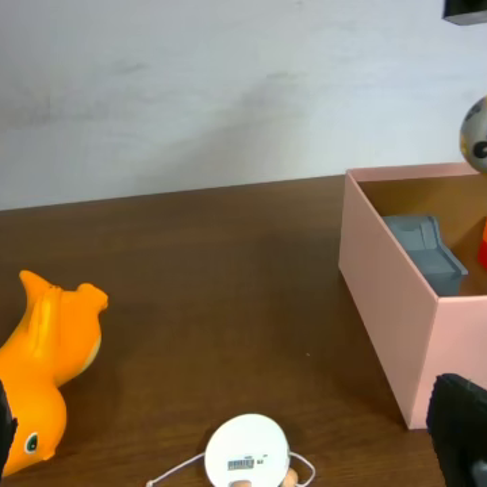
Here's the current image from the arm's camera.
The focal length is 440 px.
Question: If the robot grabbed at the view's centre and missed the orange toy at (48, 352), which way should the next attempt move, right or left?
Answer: left

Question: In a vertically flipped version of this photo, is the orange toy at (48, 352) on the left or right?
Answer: left

